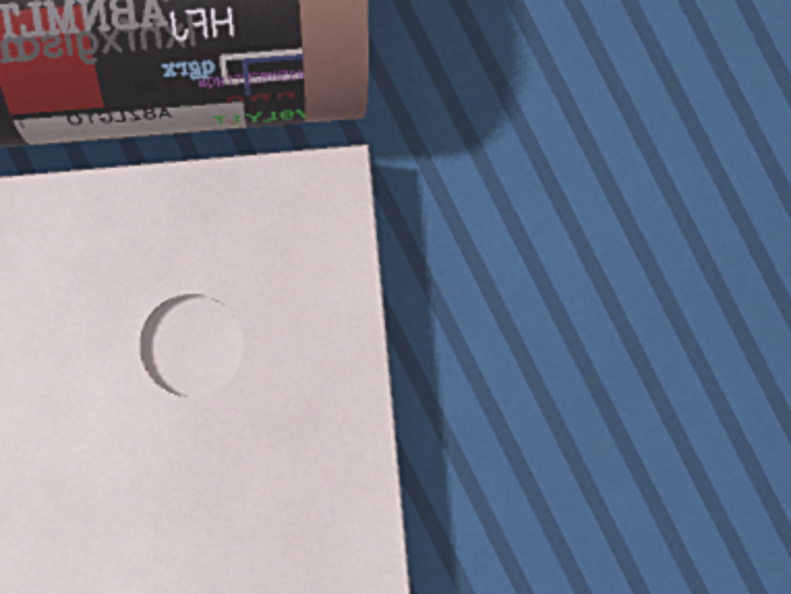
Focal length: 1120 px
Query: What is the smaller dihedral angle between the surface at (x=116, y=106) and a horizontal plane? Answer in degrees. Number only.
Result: 67
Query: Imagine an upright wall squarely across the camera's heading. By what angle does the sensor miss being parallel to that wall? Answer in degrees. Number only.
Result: 83
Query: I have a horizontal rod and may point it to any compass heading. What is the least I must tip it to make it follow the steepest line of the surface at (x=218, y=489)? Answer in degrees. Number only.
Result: 0
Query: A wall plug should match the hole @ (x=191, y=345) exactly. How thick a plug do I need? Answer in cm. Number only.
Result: 2.7
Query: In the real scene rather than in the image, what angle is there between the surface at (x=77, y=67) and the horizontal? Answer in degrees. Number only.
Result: 45
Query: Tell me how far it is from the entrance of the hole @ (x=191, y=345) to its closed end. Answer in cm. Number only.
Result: 0.5
